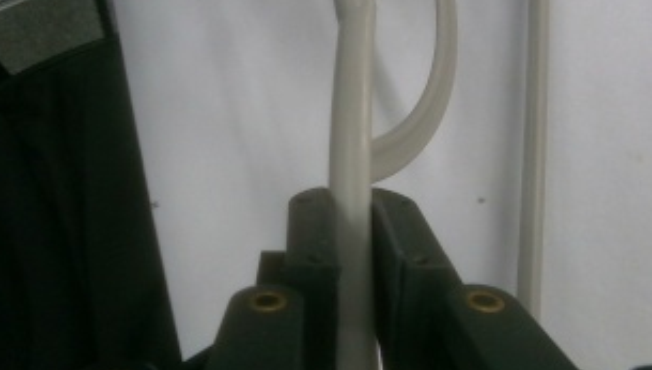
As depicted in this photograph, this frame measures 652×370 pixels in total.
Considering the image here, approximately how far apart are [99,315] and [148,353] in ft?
0.13

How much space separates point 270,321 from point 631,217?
170 mm

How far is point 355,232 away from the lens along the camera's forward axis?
0.284 ft

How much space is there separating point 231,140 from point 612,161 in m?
0.16

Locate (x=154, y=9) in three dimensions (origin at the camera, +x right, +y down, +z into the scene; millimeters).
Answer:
(-94, -96, 253)

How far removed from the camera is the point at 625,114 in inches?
7.63

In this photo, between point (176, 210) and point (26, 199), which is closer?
point (176, 210)

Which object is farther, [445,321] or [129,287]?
[129,287]

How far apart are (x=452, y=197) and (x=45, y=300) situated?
0.23m

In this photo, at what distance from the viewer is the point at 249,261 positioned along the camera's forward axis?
0.631 ft

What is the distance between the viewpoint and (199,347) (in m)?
0.18

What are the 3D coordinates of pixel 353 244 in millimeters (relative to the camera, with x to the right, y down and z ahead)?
(5, 11, 86)

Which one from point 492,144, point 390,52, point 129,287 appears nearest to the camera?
point 492,144

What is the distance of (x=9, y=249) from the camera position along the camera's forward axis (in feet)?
0.85

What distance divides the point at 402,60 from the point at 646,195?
0.368 feet

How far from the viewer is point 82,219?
0.28 m

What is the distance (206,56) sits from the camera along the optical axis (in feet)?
0.77

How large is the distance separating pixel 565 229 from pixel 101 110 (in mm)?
287

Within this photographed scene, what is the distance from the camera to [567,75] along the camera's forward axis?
0.668 feet

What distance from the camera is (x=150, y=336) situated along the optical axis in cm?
25.6

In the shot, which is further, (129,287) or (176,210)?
(129,287)

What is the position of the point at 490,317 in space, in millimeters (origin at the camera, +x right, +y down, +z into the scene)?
(22, 18, 64)

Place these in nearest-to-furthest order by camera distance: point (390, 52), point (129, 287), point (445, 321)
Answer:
point (445, 321) < point (390, 52) < point (129, 287)
